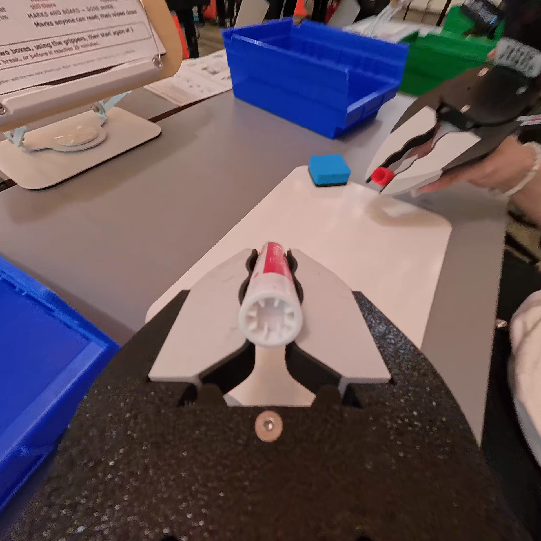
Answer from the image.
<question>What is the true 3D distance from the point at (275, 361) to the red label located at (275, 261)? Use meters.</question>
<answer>0.13 meters</answer>
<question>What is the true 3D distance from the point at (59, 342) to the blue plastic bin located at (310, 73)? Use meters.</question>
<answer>0.48 meters</answer>
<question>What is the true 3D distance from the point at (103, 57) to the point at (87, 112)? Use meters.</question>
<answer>0.22 meters</answer>
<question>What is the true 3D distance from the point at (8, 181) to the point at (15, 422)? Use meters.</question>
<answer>0.37 meters</answer>
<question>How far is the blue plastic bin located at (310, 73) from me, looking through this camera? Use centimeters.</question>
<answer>36 centimeters</answer>
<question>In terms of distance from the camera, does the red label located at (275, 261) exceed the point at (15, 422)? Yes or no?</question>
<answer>no</answer>
